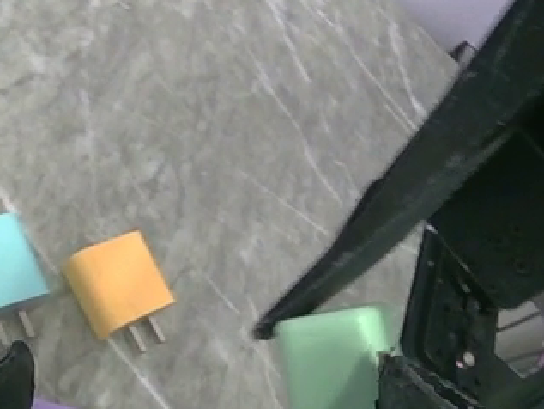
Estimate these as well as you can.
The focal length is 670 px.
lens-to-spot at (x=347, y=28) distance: 23.8 inches
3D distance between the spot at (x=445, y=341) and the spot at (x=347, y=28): 11.2 inches
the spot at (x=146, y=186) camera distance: 15.5 inches
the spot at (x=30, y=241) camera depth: 13.1 inches
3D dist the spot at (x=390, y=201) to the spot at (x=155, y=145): 10.4 inches
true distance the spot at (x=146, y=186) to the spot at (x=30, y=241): 3.3 inches
